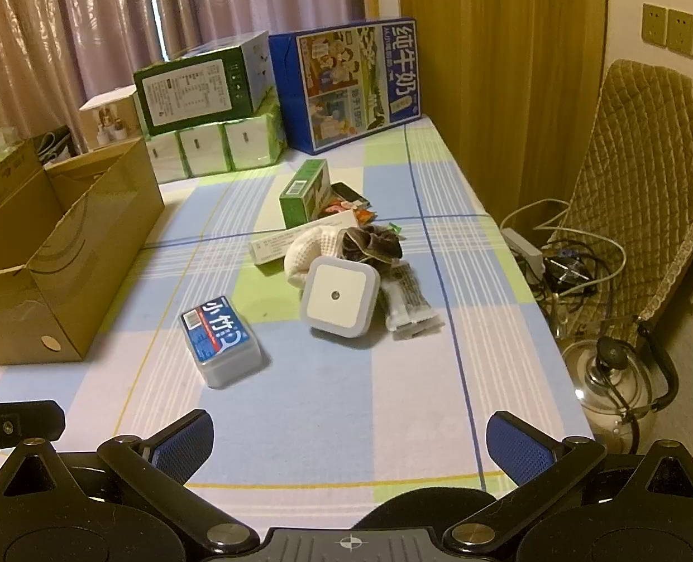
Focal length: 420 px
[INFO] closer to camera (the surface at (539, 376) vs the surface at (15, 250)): The surface at (539, 376)
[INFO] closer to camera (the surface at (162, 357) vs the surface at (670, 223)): The surface at (162, 357)
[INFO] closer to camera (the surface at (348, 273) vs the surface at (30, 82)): The surface at (348, 273)
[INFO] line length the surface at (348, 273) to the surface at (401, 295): 5.4 cm
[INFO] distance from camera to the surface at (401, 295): 37.9 cm
